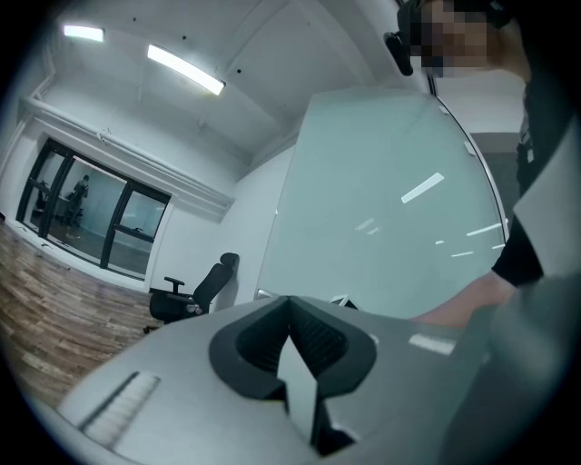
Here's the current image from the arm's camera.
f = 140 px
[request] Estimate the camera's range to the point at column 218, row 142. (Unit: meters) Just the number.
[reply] 2.39
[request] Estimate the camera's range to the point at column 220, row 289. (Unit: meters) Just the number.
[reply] 1.26
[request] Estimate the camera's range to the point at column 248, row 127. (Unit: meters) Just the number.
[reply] 2.19
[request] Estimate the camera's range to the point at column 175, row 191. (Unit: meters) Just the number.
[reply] 1.98
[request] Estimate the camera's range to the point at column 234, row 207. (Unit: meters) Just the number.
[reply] 2.21
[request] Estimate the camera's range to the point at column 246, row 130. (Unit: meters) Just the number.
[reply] 2.26
